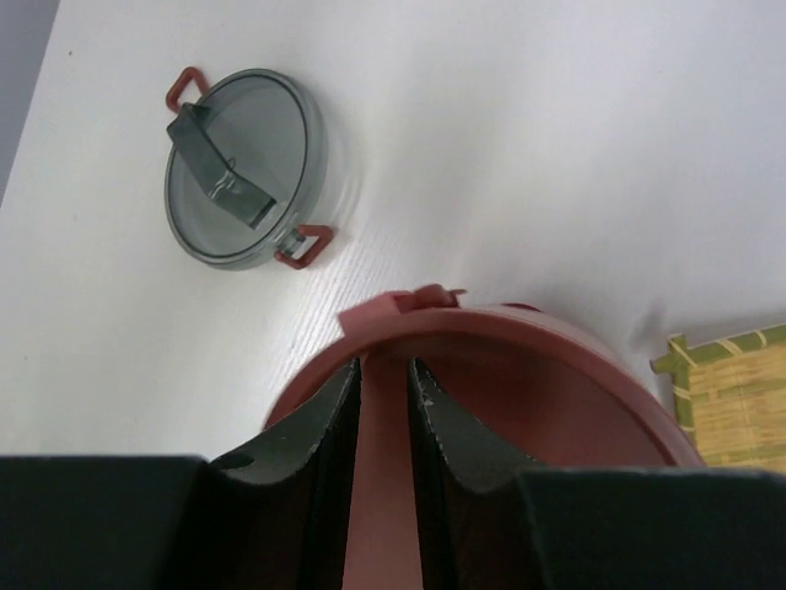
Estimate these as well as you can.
Query: From the wrist camera view, is the lid seen at x=247, y=159 on the gripper's left side? True or false?
Result: true
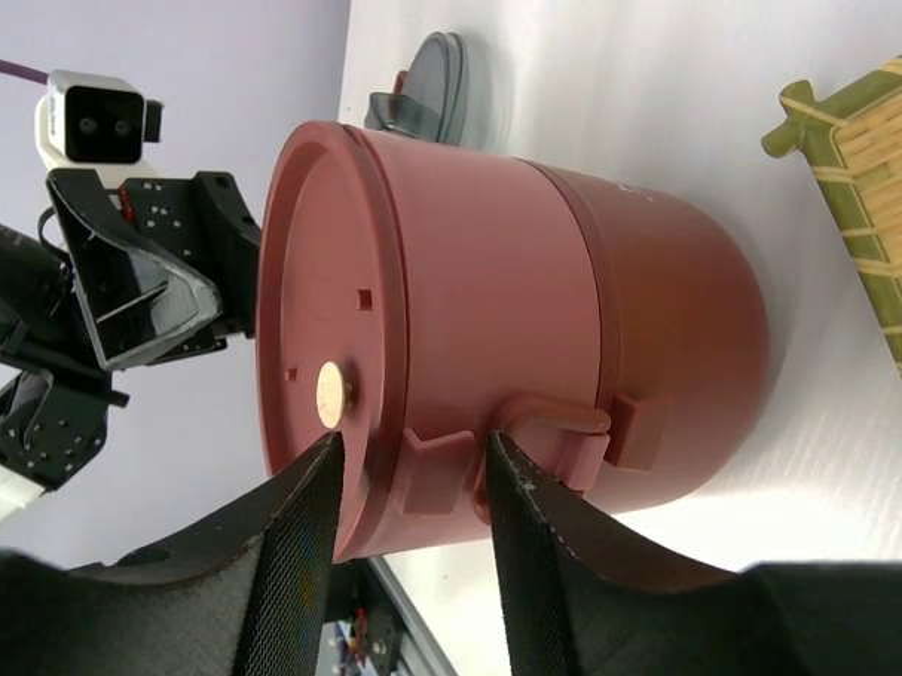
Query: From the wrist camera view, is the lid seen at x=332, y=300 on the gripper's left side? True or false?
Result: true
